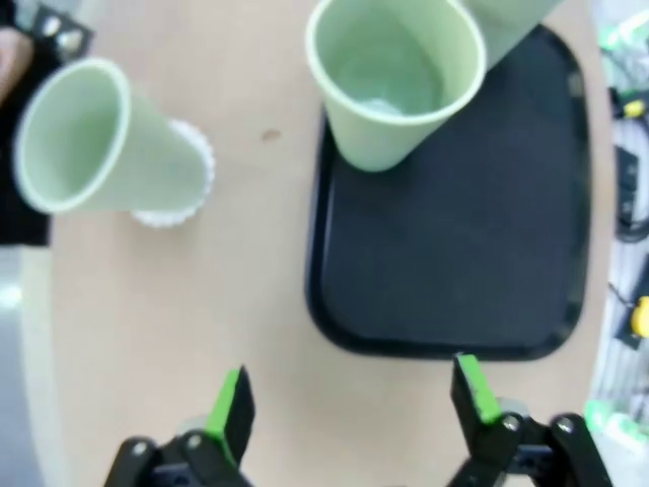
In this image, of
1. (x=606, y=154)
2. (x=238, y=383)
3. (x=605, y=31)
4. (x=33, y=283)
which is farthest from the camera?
(x=33, y=283)

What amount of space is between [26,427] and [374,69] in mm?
2164

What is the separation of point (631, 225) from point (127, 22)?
736mm

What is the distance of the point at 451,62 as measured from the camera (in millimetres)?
185

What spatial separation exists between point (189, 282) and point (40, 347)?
1.589 meters

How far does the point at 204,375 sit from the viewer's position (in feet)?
1.048

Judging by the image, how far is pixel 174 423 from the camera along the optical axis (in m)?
0.321

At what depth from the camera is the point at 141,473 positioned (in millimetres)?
77

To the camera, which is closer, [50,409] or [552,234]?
[552,234]

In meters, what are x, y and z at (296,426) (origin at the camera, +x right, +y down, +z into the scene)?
(-0.025, 0.164, 0.316)

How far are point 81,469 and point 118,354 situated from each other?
194 mm

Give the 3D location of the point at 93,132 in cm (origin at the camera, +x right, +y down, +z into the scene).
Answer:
(-16.5, -8.4, 22.0)

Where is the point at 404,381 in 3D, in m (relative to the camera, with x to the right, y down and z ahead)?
(0.072, 0.118, 0.311)

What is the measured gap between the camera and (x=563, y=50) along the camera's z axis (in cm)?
29.0

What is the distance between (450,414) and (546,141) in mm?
276

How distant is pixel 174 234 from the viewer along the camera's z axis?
1.050 ft

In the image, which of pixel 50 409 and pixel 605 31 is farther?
pixel 50 409

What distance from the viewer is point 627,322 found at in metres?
0.422

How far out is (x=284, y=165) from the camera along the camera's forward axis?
31.5 centimetres

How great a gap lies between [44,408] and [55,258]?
1627 mm

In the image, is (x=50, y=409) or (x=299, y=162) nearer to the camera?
(x=299, y=162)

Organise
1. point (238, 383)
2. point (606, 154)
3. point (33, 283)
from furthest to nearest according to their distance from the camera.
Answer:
point (33, 283), point (606, 154), point (238, 383)

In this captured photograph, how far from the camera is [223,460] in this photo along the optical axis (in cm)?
8.2
